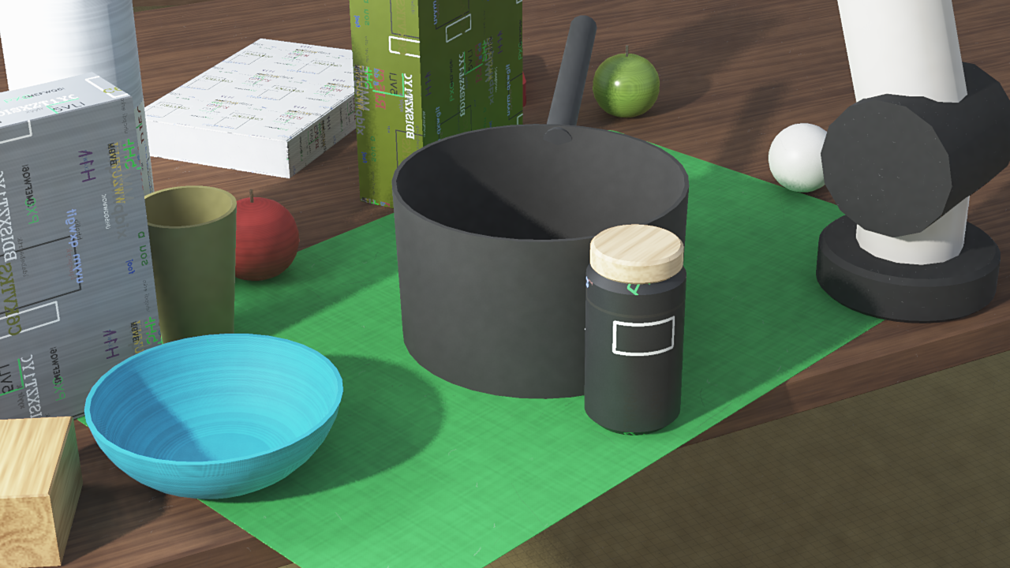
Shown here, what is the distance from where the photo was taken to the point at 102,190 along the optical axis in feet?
3.32

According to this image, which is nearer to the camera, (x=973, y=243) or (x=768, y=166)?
(x=973, y=243)

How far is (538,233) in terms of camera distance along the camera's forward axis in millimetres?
1233

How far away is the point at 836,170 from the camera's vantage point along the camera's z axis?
1156 mm

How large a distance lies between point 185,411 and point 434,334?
16.9cm

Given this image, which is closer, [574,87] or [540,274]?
[540,274]

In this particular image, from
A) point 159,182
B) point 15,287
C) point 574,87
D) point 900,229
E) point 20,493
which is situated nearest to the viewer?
point 20,493

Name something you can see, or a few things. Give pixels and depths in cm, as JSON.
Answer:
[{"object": "book", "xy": [259, 110], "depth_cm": 145.8}, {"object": "bowl", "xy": [215, 412], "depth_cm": 104.6}]

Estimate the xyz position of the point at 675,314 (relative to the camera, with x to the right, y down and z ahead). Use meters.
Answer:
(0.103, 0.018, 1.001)

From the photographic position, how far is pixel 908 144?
1.11 m

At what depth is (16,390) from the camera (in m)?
1.02

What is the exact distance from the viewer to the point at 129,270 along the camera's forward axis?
1.04 metres

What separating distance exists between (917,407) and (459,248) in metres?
1.39

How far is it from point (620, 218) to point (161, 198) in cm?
32.9

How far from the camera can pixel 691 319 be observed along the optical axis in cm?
117.2

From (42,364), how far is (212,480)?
17.0cm

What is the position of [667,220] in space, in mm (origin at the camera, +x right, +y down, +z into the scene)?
(104, -41, 1060)

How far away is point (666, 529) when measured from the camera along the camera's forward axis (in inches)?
79.66
